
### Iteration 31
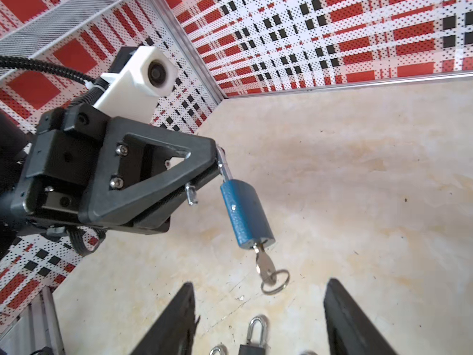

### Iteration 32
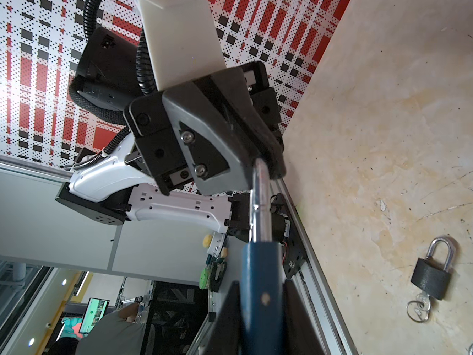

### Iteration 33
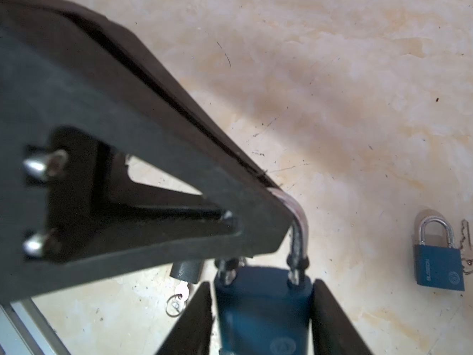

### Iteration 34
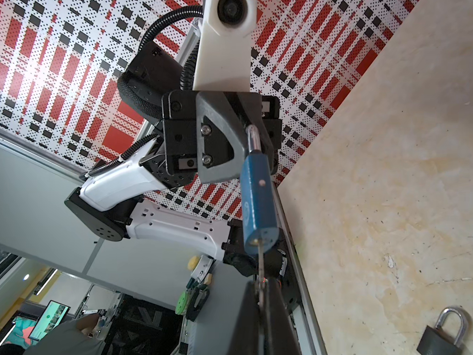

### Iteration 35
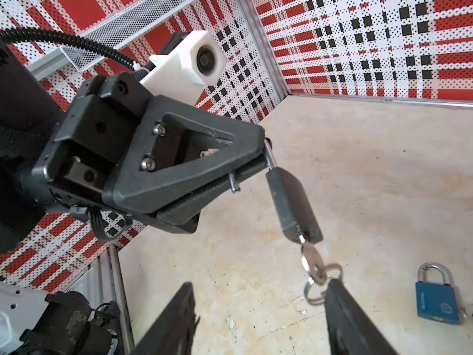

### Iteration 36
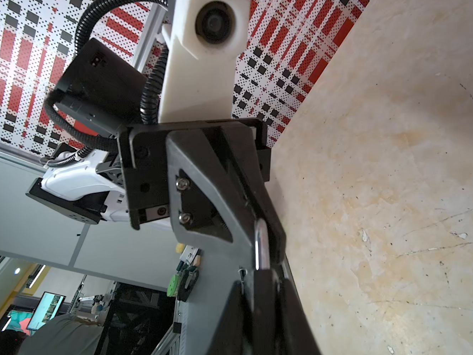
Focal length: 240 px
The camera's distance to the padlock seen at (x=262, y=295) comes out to 81 mm.
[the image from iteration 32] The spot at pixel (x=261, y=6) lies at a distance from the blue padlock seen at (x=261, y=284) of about 690 mm.
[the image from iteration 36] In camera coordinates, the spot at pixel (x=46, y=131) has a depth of 705 mm.
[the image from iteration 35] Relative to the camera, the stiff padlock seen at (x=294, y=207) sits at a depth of 98 mm.
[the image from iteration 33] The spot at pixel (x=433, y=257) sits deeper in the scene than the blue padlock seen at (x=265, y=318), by 129 mm.
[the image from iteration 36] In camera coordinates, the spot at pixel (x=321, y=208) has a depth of 442 mm.
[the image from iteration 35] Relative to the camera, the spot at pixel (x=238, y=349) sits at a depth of 359 mm.
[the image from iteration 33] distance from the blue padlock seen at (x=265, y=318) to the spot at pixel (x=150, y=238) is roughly 45 mm
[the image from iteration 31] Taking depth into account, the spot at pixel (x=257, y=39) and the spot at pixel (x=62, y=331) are 769 mm apart.
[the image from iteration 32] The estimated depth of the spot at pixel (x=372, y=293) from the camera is 318 mm.
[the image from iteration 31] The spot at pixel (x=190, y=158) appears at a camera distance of 150 mm.
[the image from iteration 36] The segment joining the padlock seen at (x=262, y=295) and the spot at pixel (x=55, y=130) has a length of 820 mm.
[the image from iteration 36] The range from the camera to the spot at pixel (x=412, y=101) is 340 mm.
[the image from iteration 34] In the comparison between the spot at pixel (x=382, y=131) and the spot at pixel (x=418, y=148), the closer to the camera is the spot at pixel (x=418, y=148).
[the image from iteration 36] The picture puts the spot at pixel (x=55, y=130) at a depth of 704 mm.
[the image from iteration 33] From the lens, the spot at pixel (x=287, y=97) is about 297 mm away.
